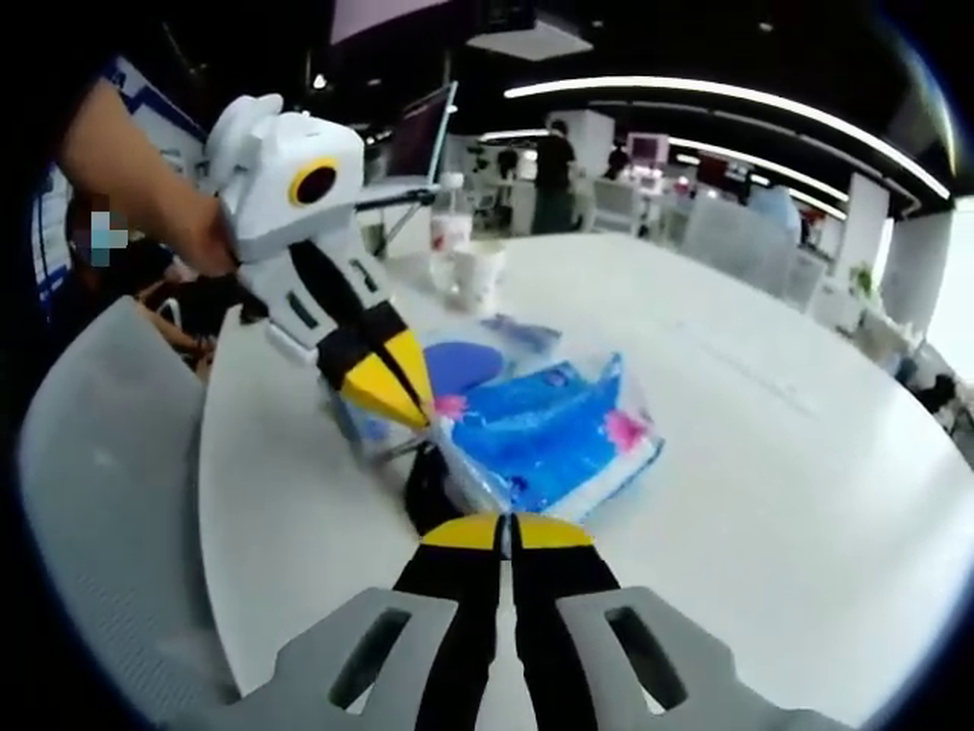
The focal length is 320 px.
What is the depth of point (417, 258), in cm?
62.8
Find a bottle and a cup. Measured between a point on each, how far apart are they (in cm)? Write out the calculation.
Bottle: at (451, 213), depth ≈ 41.2 cm
Cup: at (478, 259), depth ≈ 37.0 cm
Offset in the image plane ≈ 9.7 cm
Depth offset = 41.2 - 37.0 = 4.2 cm
Distance = sqrt(offset in the image plane^2 + depth offset^2) = sqrt(9.7^2 + 4.2^2) = 10.6 cm
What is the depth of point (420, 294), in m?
0.464
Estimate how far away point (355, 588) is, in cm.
13.7
